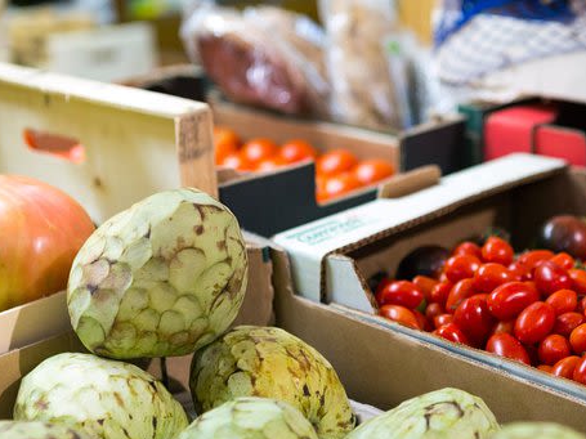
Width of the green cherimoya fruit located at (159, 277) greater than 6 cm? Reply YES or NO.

YES

